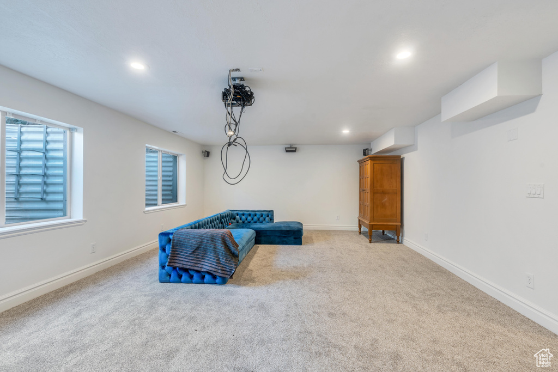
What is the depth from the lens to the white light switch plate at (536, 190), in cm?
197.0
